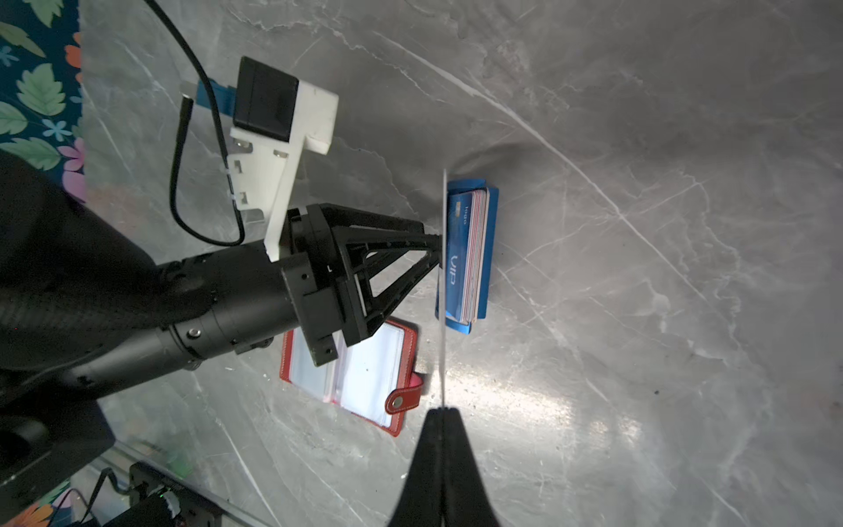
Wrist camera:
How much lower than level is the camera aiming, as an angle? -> 65 degrees
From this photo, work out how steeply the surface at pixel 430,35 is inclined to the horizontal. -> 0 degrees
